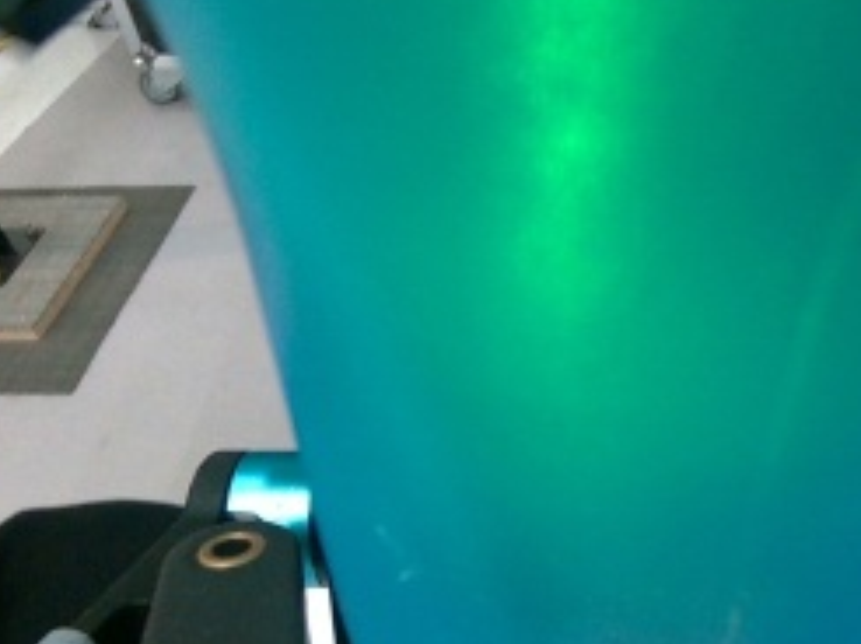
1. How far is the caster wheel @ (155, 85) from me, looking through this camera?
I'd say 188.4 centimetres.
